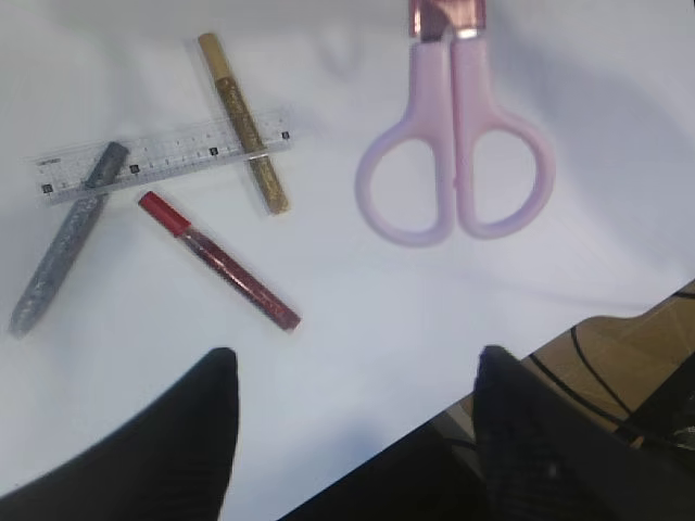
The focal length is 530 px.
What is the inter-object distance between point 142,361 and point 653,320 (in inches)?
61.29

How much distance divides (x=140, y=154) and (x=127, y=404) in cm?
15.7

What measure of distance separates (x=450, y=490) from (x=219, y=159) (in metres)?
0.471

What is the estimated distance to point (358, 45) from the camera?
40.3cm

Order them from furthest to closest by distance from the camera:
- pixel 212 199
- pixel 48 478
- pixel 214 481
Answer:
pixel 212 199
pixel 214 481
pixel 48 478

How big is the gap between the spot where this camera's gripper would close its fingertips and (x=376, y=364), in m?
0.271

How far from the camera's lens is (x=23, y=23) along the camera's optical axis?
0.335m

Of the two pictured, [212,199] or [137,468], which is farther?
[212,199]

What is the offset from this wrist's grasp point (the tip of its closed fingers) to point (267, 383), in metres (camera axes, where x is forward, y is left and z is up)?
(0.240, 0.056, -0.063)

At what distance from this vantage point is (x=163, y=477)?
7.6 cm

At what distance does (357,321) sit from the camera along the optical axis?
15.10 inches

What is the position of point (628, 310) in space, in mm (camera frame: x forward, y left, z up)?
(460, -239, -58)

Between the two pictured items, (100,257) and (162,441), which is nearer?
(162,441)

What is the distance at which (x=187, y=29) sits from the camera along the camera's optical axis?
0.365 m

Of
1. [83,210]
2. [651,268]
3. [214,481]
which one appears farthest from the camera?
[651,268]

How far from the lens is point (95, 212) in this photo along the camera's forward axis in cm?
33.1

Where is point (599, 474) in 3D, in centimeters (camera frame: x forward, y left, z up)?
(7.2, -3.3, -3.1)

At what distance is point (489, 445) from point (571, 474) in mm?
37

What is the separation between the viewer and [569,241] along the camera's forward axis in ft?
1.463

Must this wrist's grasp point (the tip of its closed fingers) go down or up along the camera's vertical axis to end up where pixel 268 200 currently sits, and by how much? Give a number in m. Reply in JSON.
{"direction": "up", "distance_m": 0.061}

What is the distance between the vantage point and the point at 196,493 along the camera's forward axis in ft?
0.301

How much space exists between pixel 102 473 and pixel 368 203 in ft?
1.086

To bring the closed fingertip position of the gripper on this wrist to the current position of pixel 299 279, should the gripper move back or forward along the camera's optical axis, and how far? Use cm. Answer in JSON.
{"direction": "forward", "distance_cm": 25.2}

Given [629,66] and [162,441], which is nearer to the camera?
[162,441]

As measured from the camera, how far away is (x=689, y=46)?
0.507 meters

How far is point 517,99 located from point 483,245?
0.127m

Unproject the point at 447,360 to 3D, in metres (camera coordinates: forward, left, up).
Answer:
(0.403, -0.075, -0.089)
